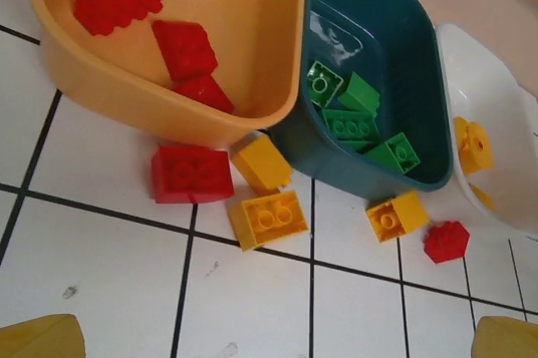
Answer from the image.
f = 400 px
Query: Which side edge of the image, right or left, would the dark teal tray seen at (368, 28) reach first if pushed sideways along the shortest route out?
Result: right
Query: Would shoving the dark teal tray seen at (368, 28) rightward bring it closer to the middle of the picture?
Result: no
